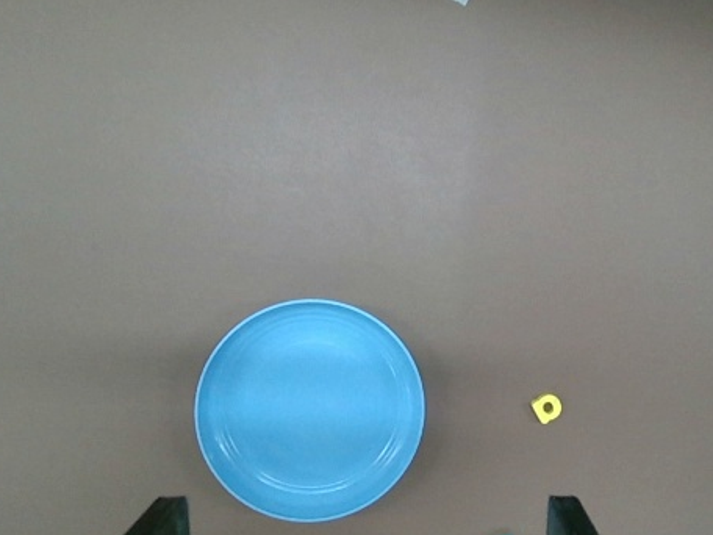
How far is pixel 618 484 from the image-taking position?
56.7 cm

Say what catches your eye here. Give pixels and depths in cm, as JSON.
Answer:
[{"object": "blue plate", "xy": [310, 409], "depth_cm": 55.2}]

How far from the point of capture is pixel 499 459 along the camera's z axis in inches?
22.16

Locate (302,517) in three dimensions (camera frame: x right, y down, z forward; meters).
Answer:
(-0.047, 0.221, 0.537)

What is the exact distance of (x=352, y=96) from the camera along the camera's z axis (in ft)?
1.79

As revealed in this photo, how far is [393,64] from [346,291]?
0.21 metres

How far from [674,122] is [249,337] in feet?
1.46

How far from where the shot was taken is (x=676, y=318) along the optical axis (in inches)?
22.16

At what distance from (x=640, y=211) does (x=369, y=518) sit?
1.269 feet

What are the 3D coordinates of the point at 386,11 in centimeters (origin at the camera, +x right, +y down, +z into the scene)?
(2.8, -22.8, 54.4)

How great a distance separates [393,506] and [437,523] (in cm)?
4.6

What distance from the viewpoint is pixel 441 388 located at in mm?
559

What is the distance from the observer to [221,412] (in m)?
0.54

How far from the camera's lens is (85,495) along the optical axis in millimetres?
554

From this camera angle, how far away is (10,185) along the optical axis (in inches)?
21.32
